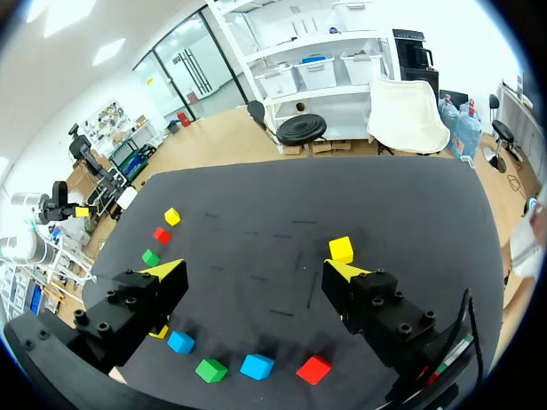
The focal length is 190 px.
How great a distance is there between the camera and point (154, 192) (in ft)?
2.053

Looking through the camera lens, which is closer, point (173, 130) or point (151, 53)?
point (151, 53)

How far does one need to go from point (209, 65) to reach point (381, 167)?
12.474ft

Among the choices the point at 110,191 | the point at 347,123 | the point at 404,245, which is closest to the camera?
the point at 404,245

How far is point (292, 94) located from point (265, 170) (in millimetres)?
1126

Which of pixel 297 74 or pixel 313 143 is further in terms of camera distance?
pixel 313 143

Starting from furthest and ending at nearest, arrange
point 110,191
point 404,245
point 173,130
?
1. point 173,130
2. point 110,191
3. point 404,245

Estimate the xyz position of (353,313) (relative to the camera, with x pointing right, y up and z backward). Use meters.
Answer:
(0.037, -0.050, -0.070)

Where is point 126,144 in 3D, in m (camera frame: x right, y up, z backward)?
(-3.345, 1.368, -3.158)

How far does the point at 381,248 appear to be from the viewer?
249 mm

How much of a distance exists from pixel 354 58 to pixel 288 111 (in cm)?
82.7

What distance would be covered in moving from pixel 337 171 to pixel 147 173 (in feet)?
12.030

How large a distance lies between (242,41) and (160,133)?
12.676ft

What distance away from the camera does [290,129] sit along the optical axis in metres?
1.084

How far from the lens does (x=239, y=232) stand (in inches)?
14.39

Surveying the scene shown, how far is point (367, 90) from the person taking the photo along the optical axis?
3.396ft

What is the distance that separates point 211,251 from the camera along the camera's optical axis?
13.99 inches

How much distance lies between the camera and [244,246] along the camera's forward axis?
340mm

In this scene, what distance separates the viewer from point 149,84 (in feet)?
10.375

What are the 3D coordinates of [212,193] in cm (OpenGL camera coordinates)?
(-16.1, 3.1, -48.2)

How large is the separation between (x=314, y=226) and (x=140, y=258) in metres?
0.459

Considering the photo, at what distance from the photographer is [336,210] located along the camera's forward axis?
32.3 cm
